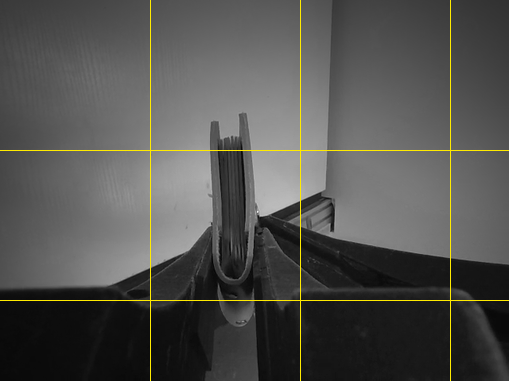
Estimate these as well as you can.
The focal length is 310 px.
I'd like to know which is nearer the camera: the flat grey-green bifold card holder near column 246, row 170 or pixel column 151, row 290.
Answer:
pixel column 151, row 290
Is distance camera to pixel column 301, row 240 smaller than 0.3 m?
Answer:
yes
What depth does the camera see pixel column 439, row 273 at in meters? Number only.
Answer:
0.132
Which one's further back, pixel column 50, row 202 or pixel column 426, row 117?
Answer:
pixel column 426, row 117
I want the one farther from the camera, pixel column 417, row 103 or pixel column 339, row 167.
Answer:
pixel column 339, row 167
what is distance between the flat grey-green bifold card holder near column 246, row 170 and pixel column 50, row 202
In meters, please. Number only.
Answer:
0.261
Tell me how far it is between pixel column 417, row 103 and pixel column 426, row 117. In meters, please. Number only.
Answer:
0.034
